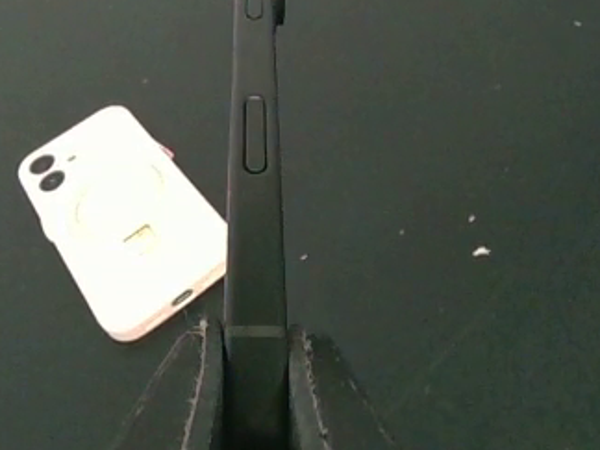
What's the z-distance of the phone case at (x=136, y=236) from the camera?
36.9 cm.
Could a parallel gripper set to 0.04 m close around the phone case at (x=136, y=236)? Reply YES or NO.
NO.
